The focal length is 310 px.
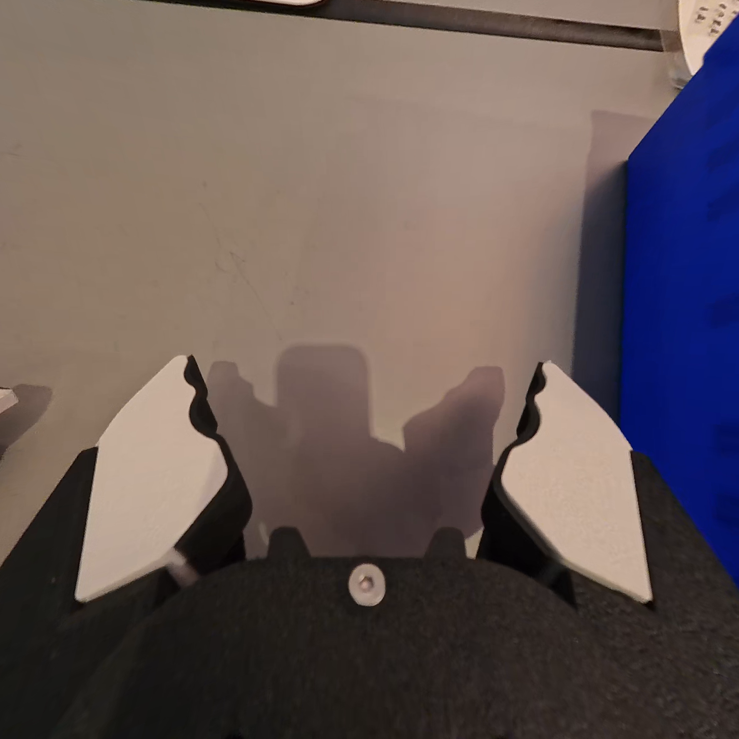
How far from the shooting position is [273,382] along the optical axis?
16.5 centimetres

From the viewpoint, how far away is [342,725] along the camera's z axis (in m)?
0.04

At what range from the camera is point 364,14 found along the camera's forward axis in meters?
0.22

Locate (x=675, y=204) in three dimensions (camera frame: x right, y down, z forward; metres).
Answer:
(0.153, -0.083, 0.155)

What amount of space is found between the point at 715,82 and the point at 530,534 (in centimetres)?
21.8

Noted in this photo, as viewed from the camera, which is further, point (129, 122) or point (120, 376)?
point (129, 122)

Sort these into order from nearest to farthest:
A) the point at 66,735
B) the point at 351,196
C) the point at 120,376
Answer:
1. the point at 66,735
2. the point at 120,376
3. the point at 351,196

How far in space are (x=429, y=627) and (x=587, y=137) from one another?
0.915ft

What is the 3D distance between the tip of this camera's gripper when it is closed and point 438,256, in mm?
80

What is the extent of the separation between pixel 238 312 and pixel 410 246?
10.7 centimetres

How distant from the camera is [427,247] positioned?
0.602 ft

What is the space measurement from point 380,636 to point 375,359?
0.13 meters

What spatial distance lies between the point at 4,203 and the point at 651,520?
1.060 feet

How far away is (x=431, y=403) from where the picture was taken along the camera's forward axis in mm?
165

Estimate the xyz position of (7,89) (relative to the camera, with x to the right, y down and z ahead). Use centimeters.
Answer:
(-23.2, -18.0, 19.9)

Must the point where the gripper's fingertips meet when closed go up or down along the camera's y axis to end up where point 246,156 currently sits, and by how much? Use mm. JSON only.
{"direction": "up", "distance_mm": 122}

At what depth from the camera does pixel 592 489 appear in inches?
2.69

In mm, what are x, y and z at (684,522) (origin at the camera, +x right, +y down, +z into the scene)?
(64, 31, 63)

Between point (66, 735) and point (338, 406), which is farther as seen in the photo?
point (338, 406)

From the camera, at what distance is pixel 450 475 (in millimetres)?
158

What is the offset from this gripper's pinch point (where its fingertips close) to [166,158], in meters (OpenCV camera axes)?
(-0.124, -0.120, 0.049)

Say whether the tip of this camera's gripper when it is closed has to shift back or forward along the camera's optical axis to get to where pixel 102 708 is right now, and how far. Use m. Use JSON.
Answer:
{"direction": "back", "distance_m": 0.105}

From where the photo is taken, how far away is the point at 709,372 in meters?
0.12

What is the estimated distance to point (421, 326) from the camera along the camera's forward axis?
0.17m

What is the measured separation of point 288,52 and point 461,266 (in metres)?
0.19

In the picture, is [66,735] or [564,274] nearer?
[66,735]

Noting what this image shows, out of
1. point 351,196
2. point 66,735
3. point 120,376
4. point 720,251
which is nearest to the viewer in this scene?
point 66,735
